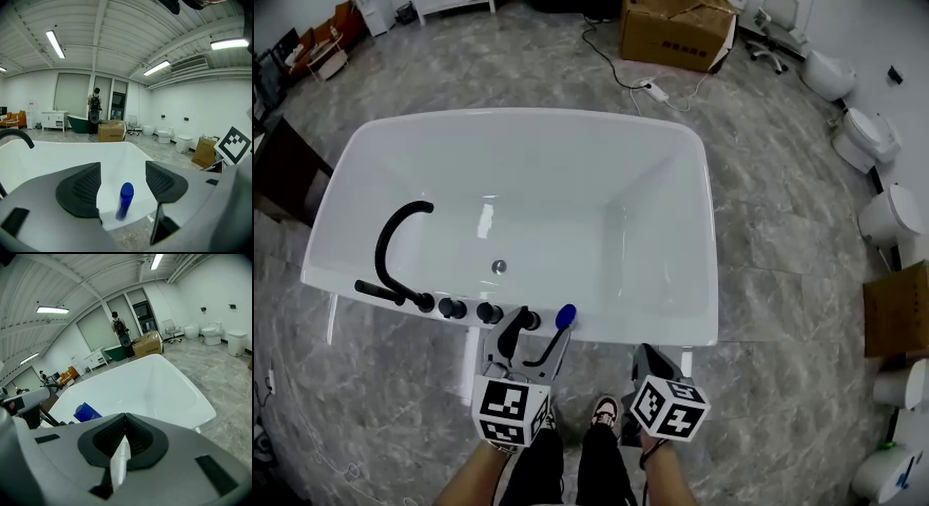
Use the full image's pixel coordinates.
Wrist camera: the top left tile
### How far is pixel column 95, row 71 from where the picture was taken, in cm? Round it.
It's about 296 cm away.

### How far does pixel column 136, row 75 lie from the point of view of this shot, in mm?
3350 mm from the camera.

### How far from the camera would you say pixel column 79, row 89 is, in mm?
Somewhere near 2909 mm.

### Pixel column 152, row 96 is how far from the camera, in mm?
It's 4108 mm away.

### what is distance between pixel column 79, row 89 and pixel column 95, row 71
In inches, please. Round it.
Roughly 44 in.

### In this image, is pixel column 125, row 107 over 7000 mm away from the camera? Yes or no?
No.

